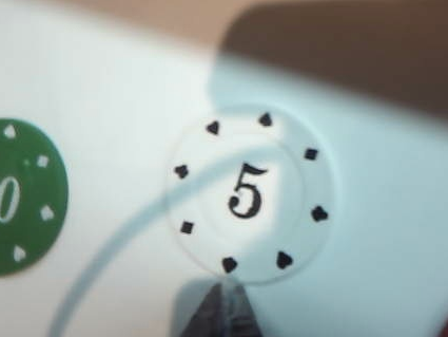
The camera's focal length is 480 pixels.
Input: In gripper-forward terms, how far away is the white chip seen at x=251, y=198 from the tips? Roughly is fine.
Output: Roughly 17 millimeters.
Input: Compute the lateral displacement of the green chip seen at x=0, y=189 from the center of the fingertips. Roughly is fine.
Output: 60 millimeters left.
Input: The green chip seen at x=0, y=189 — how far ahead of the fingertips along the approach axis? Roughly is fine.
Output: Roughly 28 millimeters.
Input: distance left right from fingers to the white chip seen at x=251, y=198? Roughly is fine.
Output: 4 millimeters right.
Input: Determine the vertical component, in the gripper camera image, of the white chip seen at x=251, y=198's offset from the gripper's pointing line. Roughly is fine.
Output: 8 millimeters up.
